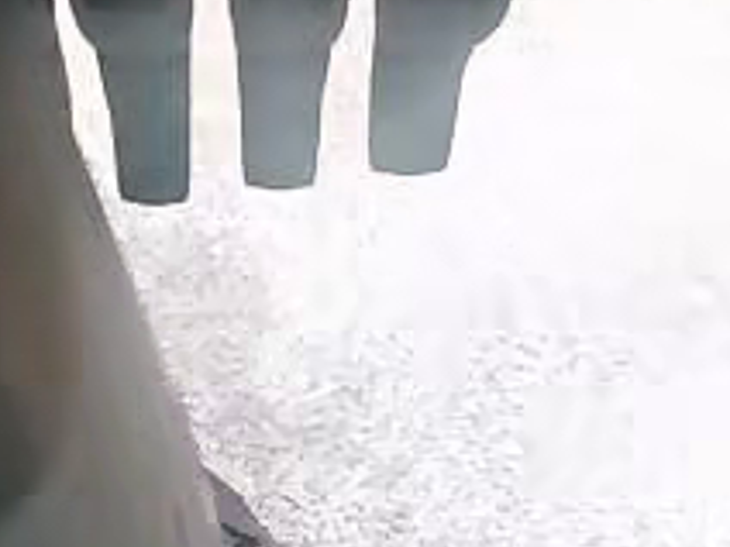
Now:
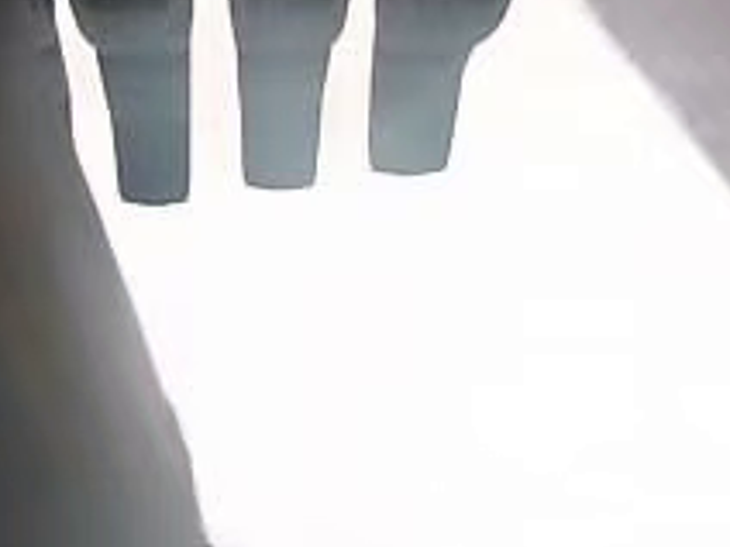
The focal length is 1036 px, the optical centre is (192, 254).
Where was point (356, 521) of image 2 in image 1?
[520, 379]
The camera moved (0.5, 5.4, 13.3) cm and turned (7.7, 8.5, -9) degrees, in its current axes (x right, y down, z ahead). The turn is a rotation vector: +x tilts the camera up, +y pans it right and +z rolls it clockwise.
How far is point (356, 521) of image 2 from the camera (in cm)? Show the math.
Same point in image 1: (520, 379)
Lens distortion: small
Corrected for the turn = (520, 379) rotated by (-7.7, -8.5, 9) degrees = (330, 555)
Shift in y = 555 - 521 = 34 px
Pixels from centre = 555 - 254 = 301 px
Depth = (focal length * move down - pixels from centre * move ahead) / shift = (1036 * 5.4 - 301 * 13.3) / 34 = (5594.4 - 4003.3) / 34 = 1591.1 / 34 = 46.8 cm
